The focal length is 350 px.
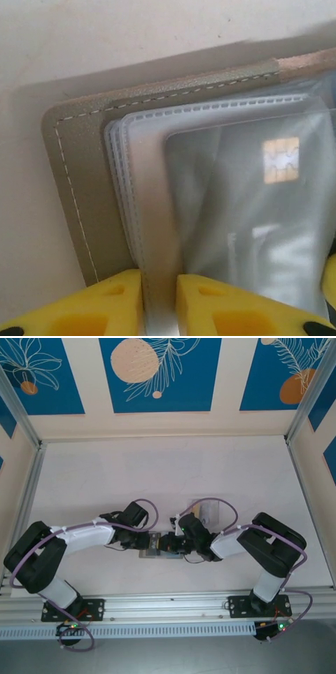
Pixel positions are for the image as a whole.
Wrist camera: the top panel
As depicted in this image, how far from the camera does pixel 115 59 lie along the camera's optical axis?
0.267 ft

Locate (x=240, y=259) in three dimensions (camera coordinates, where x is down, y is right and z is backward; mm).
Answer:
(24, 19, -91)

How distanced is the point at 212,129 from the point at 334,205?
0.039m

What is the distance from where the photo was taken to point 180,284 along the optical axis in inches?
3.25

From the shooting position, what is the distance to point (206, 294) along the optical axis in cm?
7.8

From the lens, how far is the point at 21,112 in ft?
0.254

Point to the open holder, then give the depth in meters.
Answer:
[82,187], 0.080 meters

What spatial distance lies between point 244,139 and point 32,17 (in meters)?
0.055

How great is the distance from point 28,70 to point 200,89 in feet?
0.130

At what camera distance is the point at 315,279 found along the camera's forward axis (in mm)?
97

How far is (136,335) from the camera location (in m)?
0.071

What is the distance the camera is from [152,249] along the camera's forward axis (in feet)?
0.278

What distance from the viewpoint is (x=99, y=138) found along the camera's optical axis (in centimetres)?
7.8

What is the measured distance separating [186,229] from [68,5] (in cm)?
5.9

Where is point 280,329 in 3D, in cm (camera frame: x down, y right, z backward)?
(2.9, 2.0, -6.3)
